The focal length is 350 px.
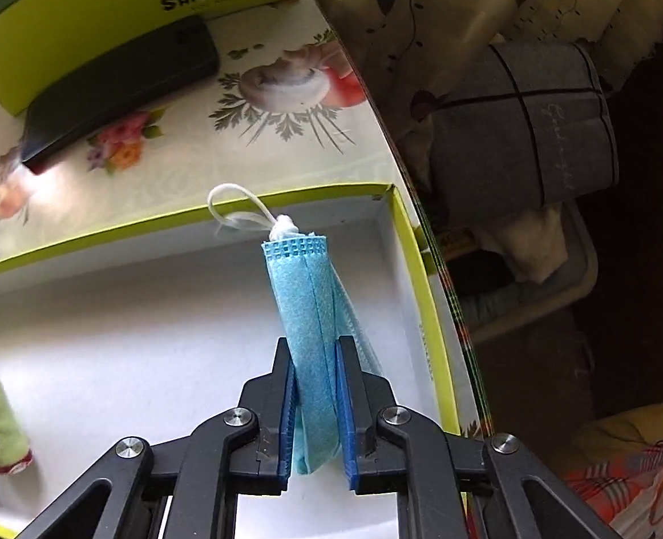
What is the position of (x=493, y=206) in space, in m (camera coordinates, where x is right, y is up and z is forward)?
(0.211, 0.080, 0.416)

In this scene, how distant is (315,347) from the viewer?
10.9 centimetres

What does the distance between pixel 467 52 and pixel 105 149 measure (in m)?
0.290

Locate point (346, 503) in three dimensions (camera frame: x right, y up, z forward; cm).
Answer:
(0.8, -10.6, 13.4)

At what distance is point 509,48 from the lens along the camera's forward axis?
0.381 m

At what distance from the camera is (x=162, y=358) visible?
0.479ft

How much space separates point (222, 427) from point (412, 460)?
0.044m

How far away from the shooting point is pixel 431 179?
1.332 ft

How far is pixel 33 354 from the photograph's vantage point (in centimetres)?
14.1

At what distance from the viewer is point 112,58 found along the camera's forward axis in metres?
0.192

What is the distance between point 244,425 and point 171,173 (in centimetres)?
15.2

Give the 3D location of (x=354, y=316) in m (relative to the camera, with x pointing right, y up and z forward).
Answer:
(0.008, -0.017, 0.127)

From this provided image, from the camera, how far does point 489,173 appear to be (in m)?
0.396

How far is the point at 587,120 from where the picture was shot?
0.377 metres

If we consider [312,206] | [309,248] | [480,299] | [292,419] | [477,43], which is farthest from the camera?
[480,299]

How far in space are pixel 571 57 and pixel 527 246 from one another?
30.7 cm

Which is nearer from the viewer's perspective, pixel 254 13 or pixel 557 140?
pixel 254 13

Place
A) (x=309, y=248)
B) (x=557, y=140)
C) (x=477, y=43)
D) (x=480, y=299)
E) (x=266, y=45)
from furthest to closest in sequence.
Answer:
(x=480, y=299) → (x=557, y=140) → (x=477, y=43) → (x=266, y=45) → (x=309, y=248)

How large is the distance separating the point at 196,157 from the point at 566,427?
3.322 feet

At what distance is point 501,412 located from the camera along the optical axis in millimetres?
733

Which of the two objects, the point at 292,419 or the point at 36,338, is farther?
the point at 36,338

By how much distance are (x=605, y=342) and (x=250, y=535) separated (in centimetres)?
97.6
